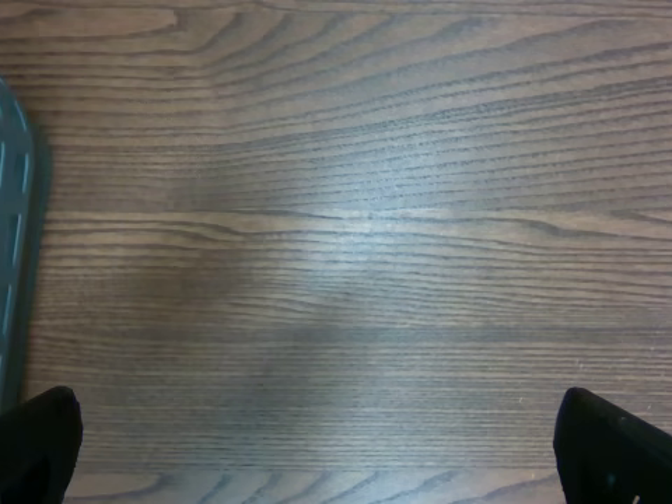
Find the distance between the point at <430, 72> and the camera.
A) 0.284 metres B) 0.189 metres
A

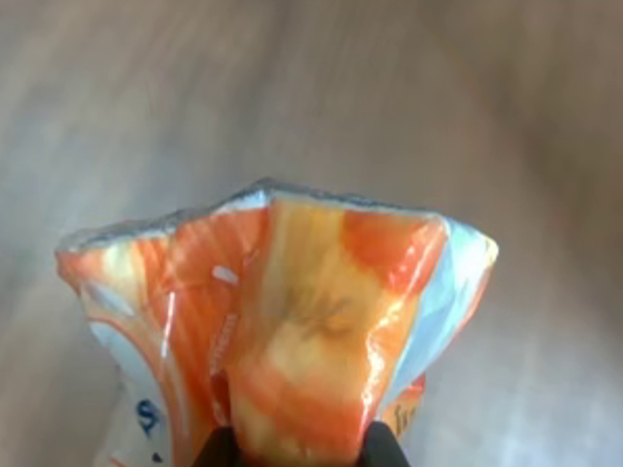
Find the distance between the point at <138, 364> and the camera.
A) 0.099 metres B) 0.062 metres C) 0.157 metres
A

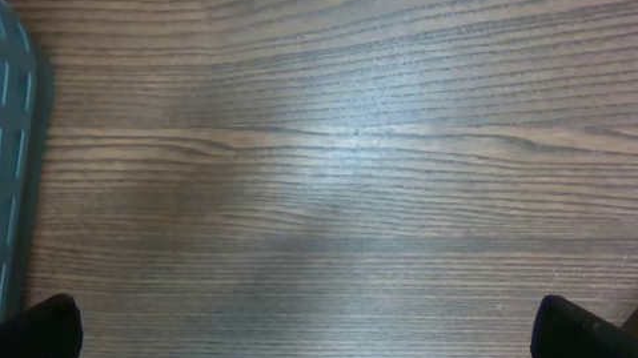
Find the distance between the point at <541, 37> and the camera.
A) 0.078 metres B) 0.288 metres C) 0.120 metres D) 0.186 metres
B

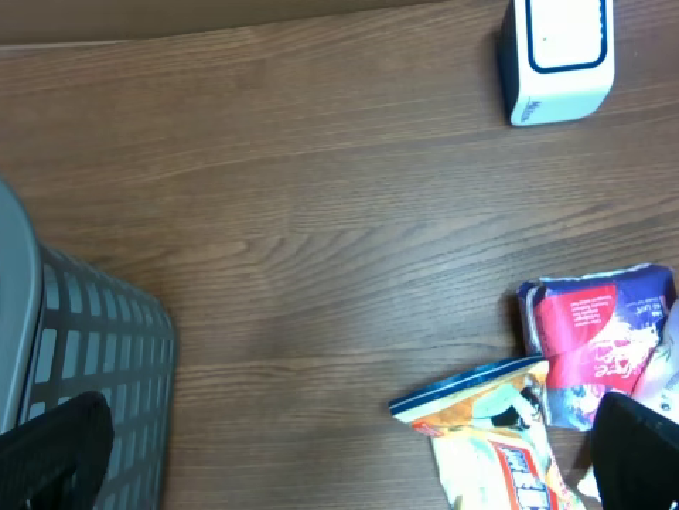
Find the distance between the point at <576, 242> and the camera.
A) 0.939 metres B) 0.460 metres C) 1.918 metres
B

